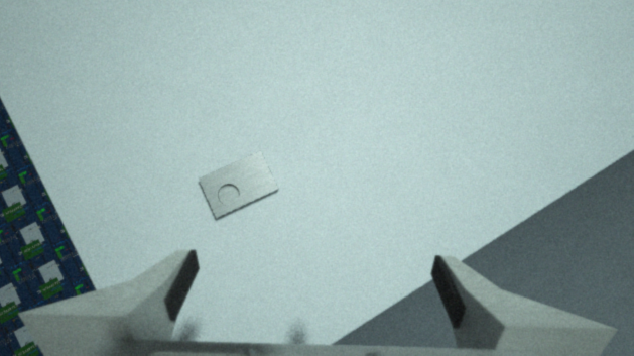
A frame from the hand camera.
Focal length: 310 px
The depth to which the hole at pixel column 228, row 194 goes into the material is 0.5 cm.
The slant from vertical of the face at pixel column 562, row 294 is 0°.
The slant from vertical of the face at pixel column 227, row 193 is 89°.
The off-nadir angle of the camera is 8°.
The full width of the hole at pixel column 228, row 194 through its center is 2.4 cm.
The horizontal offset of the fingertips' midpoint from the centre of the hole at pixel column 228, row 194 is 8.7 cm.
